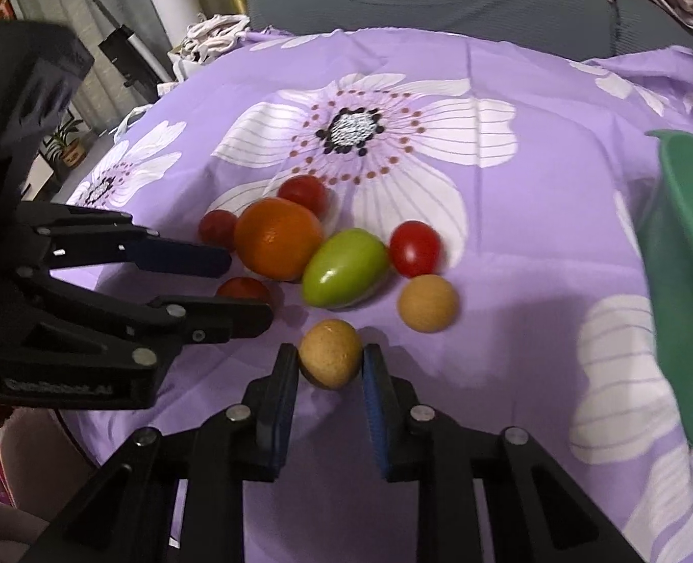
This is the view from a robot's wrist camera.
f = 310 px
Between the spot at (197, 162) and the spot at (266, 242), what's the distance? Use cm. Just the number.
16.9
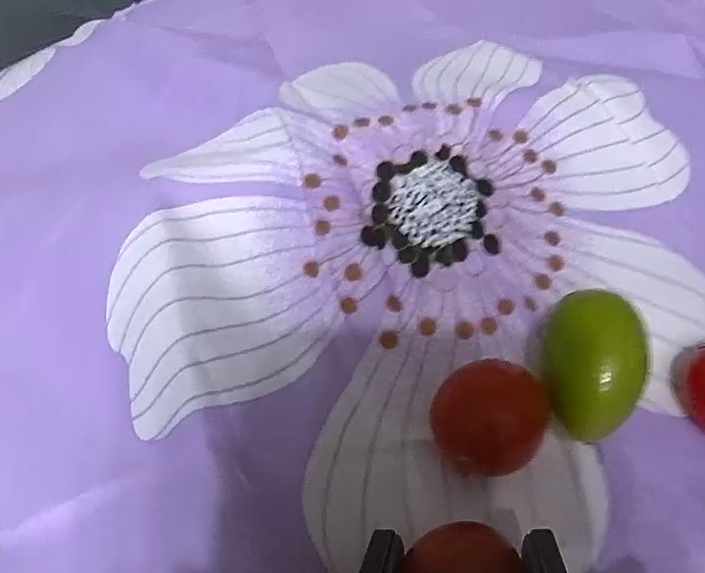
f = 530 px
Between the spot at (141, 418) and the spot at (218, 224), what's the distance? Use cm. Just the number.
6.9
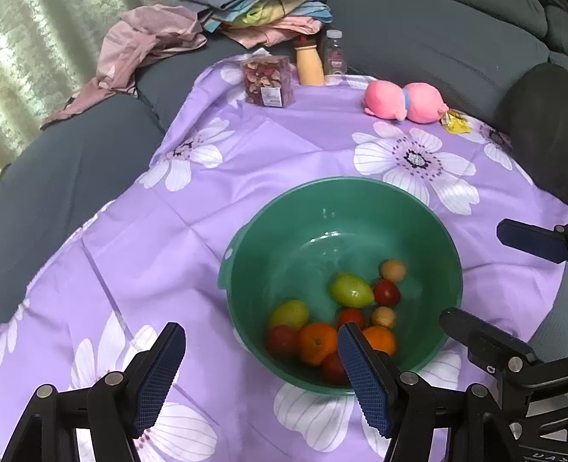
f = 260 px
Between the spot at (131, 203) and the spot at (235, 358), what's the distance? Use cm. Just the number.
36.3
